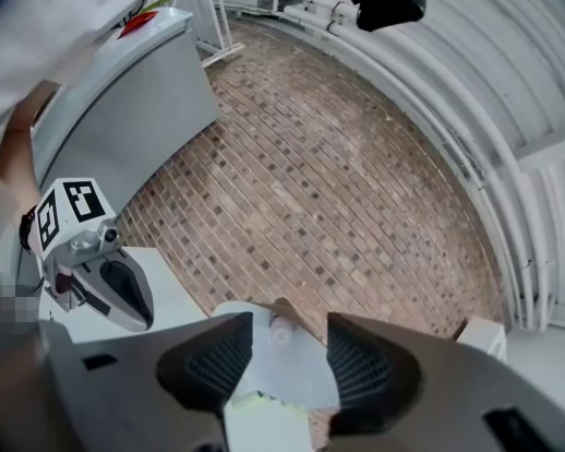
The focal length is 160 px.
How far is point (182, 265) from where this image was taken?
0.776 meters

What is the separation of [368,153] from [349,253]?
58.8cm

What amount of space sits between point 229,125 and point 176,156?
363mm

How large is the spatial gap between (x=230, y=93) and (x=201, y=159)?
51.4 cm

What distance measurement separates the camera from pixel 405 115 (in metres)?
0.888

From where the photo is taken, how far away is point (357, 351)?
0.061 metres

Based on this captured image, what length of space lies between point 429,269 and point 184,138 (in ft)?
5.185

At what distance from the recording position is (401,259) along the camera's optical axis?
779 mm

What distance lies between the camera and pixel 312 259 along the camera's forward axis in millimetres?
780

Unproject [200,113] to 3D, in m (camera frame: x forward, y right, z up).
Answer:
(0.685, -0.412, 0.559)

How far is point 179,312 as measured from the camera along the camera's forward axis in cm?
60.2

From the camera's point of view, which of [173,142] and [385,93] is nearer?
[173,142]

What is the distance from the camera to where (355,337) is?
63 mm

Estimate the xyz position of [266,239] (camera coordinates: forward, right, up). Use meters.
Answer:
(0.791, -0.077, -0.066)

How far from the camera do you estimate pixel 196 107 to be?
2.119 ft

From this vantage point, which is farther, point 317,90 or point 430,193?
point 317,90

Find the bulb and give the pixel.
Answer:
[278,329]

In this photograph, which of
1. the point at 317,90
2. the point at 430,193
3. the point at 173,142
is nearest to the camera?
the point at 173,142
